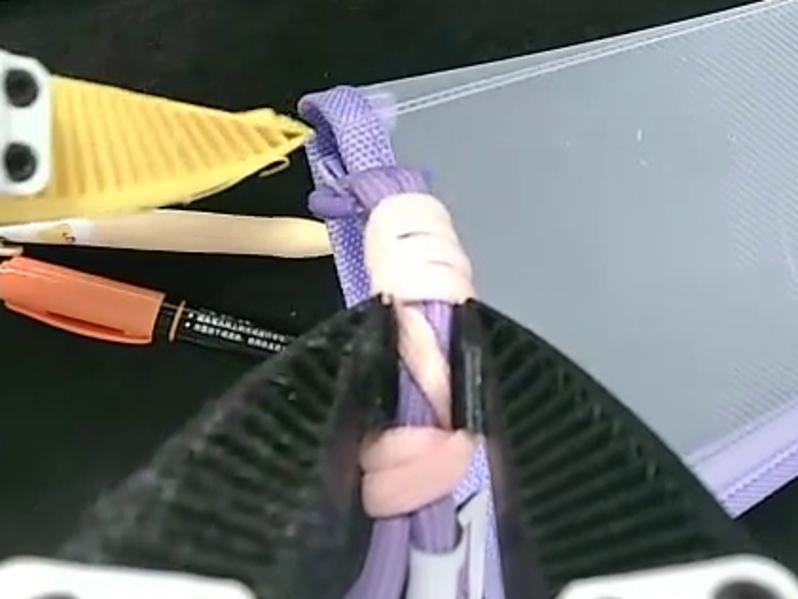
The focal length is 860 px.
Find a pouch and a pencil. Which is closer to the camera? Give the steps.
Pouch: at (713, 188), depth: about 25.6 cm
Pencil: at (184, 235), depth: about 22.8 cm
Comparison: 22.8 < 25.6
Answer: pencil
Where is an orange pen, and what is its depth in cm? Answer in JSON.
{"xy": [90, 298], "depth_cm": 22.1}
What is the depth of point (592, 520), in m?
0.089
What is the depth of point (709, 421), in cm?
25.9
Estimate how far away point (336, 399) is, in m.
0.105
